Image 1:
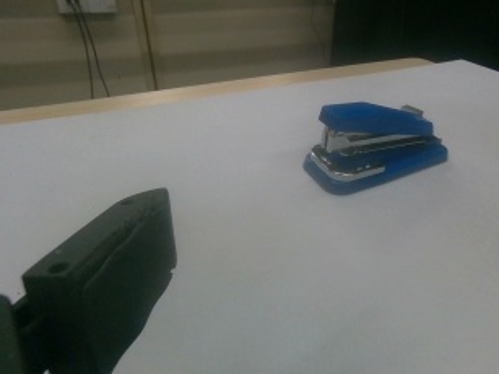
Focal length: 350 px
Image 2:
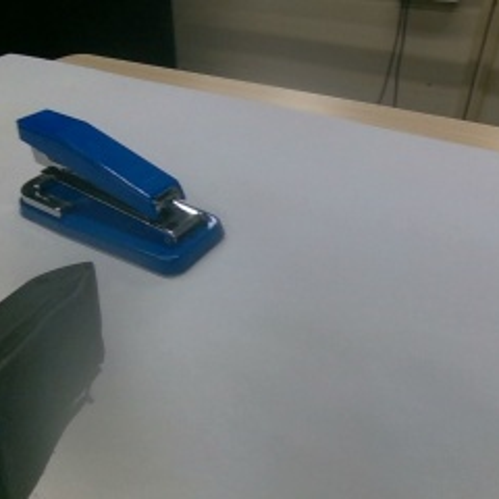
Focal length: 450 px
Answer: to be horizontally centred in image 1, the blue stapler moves left.
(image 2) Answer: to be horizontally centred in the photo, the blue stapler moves right.
